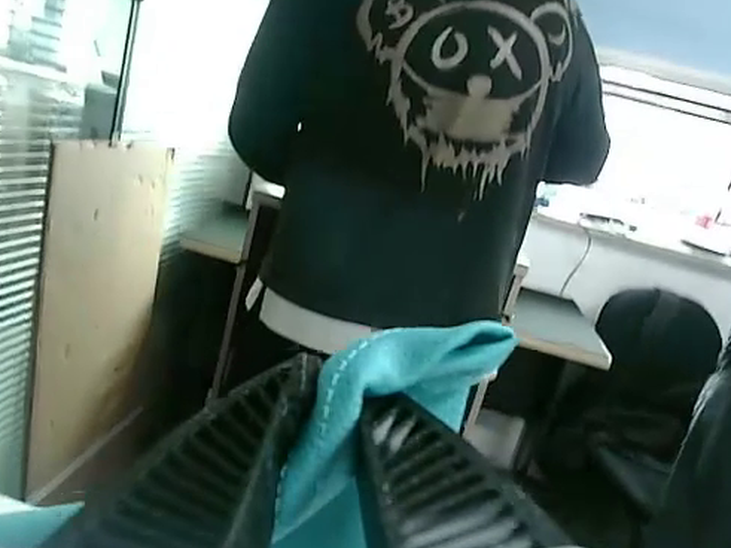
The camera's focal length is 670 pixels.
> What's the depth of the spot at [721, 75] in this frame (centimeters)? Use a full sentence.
The z-distance from the camera to the spot at [721, 75] is 193.0 cm.
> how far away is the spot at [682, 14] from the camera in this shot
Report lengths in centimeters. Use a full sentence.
The spot at [682, 14] appears at a camera distance of 190.0 cm.
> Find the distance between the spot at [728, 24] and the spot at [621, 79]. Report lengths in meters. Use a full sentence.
The Euclidean distance from the spot at [728, 24] to the spot at [621, 79] measures 0.311 m.
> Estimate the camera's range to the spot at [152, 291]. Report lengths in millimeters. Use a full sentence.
From the viewpoint of this photo, the spot at [152, 291] is 1665 mm away.
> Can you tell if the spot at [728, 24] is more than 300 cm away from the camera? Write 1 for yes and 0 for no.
0
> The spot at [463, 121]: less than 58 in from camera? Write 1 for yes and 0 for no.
1
